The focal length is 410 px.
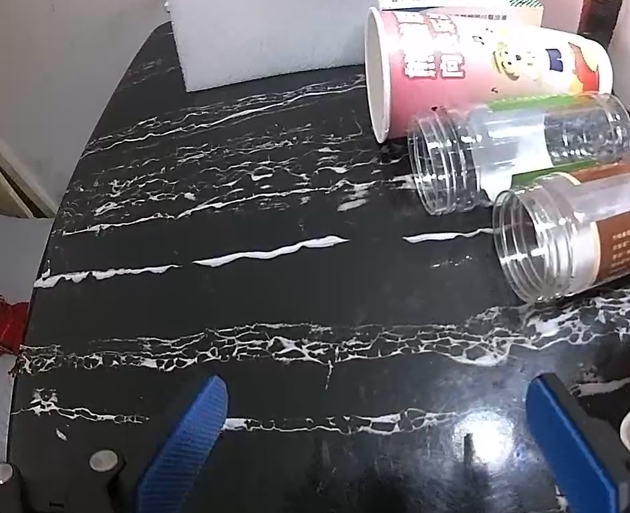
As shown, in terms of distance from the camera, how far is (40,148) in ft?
2.203

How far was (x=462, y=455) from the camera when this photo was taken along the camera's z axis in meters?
0.163

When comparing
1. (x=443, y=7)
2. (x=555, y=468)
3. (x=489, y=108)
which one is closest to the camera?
(x=555, y=468)

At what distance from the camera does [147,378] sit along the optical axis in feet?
0.703

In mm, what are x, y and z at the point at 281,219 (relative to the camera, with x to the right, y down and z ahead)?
(-21, -23, 252)

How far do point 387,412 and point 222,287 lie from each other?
0.380ft

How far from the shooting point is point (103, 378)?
8.64 inches

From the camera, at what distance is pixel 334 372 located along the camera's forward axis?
7.74 inches

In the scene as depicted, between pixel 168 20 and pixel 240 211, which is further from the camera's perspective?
pixel 168 20

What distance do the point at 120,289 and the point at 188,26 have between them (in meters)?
0.226

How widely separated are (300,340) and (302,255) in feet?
0.169

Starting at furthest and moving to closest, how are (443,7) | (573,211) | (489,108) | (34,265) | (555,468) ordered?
1. (34,265)
2. (443,7)
3. (489,108)
4. (573,211)
5. (555,468)

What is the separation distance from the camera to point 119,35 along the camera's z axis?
1.640ft

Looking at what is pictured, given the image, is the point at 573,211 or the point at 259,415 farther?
the point at 259,415

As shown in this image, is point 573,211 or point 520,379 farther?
point 520,379

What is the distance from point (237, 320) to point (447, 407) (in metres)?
0.119

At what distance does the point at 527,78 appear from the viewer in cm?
20.5

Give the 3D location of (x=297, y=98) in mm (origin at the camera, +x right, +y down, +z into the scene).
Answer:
(-17, -126, 314)

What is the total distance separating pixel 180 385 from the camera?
8.21 inches

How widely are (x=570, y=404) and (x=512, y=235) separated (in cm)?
10.8

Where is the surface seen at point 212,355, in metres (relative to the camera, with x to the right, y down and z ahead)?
(-0.056, 0.053, 0.214)

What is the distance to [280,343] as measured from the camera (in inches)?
8.28

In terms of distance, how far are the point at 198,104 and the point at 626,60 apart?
0.367m
